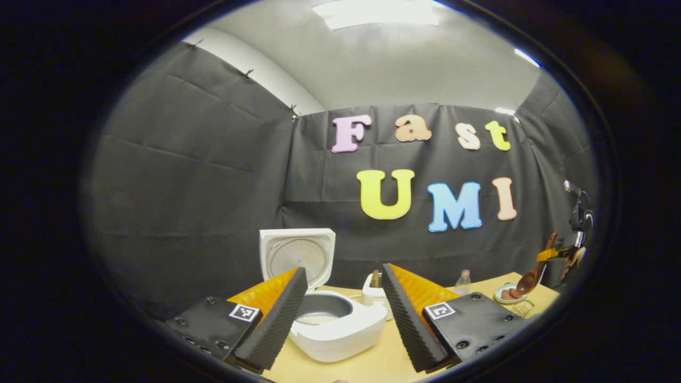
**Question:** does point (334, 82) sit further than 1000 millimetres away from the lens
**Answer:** yes

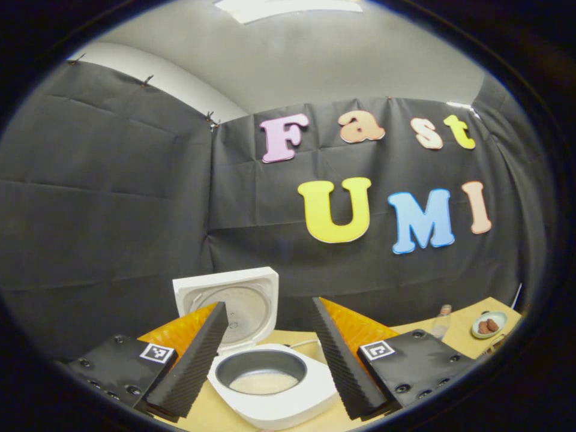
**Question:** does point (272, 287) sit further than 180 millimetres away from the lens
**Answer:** yes

